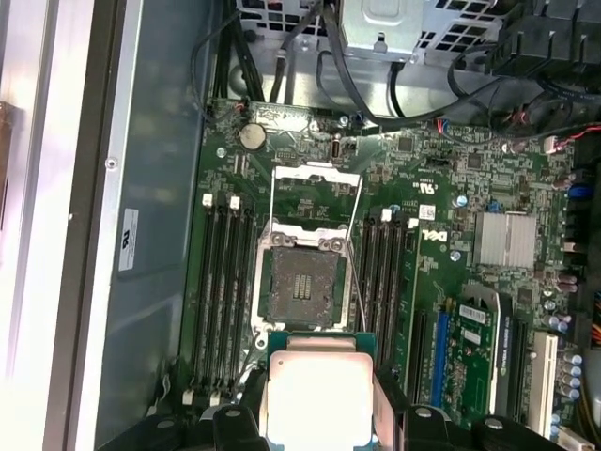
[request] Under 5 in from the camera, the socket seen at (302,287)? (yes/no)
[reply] no
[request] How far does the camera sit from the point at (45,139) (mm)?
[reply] 311 mm
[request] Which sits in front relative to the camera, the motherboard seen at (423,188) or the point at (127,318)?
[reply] the point at (127,318)
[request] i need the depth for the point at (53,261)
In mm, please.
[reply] 308 mm
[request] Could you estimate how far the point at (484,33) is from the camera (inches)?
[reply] 11.0 in
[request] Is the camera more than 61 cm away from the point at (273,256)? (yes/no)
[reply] no
